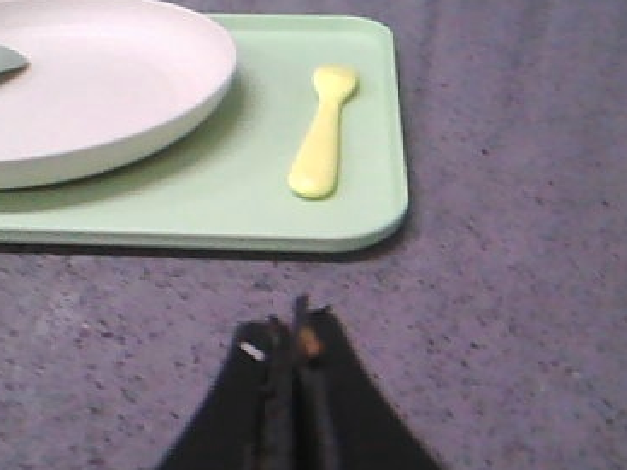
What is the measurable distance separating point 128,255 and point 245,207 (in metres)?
0.058

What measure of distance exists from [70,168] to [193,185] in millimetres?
59

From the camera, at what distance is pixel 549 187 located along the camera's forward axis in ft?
1.338

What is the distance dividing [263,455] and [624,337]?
26.8 centimetres

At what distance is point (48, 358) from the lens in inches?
12.14

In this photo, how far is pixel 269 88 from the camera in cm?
49.5

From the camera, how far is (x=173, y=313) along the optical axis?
1.079 feet

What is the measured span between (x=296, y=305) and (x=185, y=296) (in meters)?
0.045

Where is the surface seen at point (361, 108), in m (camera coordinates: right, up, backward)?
(0.027, 0.071, -0.471)

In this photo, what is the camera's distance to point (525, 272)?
1.155 ft

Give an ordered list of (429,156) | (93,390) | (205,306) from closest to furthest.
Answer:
(93,390) < (205,306) < (429,156)

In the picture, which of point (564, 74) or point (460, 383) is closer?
point (460, 383)

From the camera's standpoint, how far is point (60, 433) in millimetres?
280

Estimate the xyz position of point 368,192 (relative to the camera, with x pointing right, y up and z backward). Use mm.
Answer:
(26, 20, -397)

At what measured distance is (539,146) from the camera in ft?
1.448

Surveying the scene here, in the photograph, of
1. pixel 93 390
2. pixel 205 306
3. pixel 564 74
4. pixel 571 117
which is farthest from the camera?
pixel 564 74

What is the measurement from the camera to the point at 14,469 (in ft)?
0.879

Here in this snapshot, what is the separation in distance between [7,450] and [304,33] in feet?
1.211

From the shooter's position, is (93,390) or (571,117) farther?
(571,117)

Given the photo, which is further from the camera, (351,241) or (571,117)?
(571,117)

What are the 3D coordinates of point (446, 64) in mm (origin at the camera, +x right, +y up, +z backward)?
(85, 108, -531)

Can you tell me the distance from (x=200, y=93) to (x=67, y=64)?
9.9 cm

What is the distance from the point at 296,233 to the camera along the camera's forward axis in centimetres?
34.9
